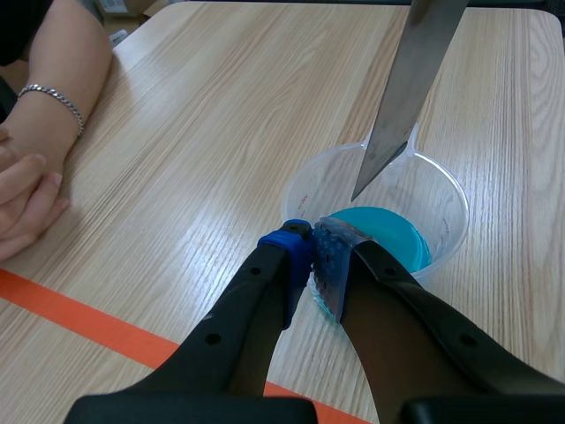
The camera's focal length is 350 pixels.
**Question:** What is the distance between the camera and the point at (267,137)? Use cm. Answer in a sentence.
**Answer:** From where the picture was taken, the point at (267,137) is about 35.4 cm away.

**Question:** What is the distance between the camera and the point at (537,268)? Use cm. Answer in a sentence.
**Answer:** From where the picture was taken, the point at (537,268) is about 23.5 cm away.

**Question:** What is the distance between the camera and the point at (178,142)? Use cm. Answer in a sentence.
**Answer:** From where the picture was taken, the point at (178,142) is about 36.7 cm away.

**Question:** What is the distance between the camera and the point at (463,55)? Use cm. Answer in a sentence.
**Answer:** From where the picture was taken, the point at (463,55) is about 39.6 cm away.

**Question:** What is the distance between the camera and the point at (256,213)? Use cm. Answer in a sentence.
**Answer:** From where the picture was taken, the point at (256,213) is about 29.6 cm away.

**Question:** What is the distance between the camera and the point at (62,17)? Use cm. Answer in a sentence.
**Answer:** From where the picture was taken, the point at (62,17) is about 44.2 cm away.

